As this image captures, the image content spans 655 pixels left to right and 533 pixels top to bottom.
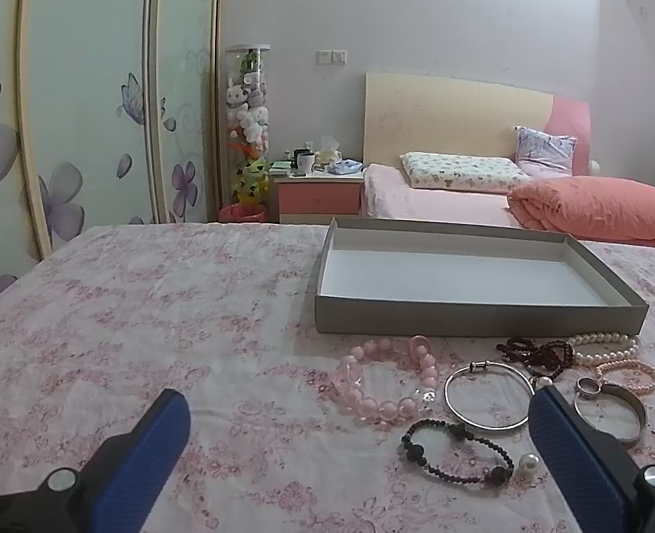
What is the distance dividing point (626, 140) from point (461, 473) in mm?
3046

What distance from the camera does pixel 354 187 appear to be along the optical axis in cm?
211.5

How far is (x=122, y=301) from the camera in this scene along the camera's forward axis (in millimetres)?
385

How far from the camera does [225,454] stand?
222 mm

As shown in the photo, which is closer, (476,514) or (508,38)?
(476,514)

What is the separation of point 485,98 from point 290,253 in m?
2.168

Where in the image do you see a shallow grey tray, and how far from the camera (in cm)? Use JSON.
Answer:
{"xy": [476, 321], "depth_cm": 32.5}

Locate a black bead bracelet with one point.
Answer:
(456,454)

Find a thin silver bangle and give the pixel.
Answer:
[486,408]

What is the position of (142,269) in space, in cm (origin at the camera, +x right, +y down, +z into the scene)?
(-22.3, 0.2, 45.6)

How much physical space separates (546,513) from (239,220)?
81.00 inches

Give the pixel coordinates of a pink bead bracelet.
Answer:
[387, 385]

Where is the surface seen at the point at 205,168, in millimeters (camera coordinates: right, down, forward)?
(-700, -557, 2211)

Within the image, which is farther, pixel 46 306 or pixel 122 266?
pixel 122 266

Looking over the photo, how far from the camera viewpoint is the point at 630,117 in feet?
7.087

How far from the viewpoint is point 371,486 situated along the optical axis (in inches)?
8.01

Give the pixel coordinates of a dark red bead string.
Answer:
[539,355]

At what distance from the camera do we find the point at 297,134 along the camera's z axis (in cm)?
235.4

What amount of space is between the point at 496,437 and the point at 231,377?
19.1cm

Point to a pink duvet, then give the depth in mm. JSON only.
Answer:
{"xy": [602, 209], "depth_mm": 1191}

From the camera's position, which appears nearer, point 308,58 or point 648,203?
point 648,203

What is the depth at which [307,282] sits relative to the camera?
429mm

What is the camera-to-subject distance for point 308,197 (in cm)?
215.4
